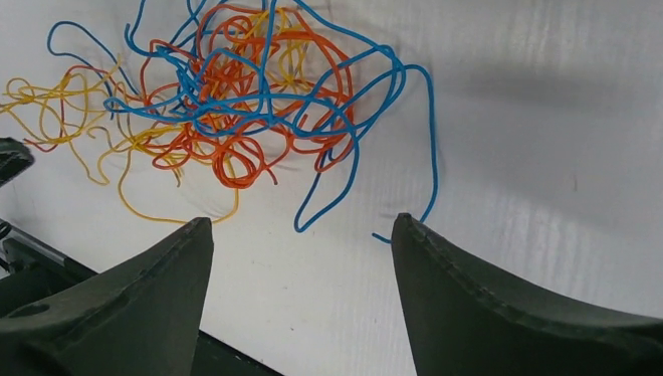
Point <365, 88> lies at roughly 203 millimetres from the camera.
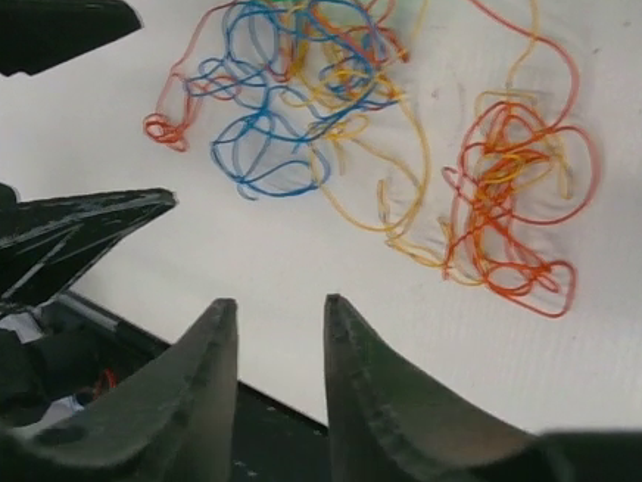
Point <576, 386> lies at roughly 340 millimetres from the camera.
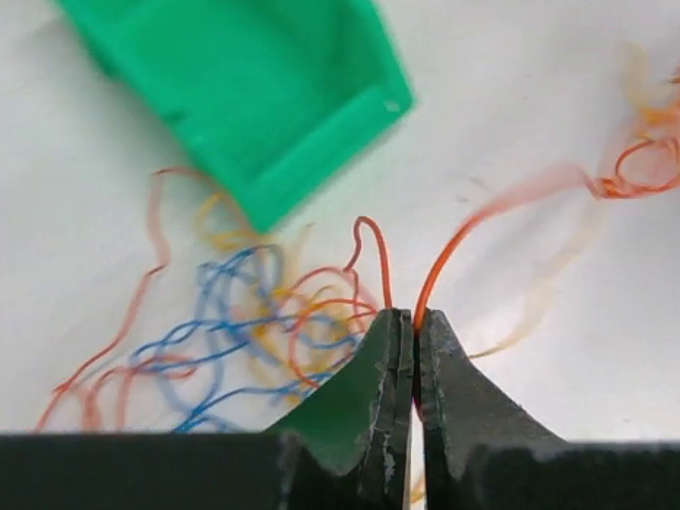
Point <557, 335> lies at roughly 363 millimetres from the camera.
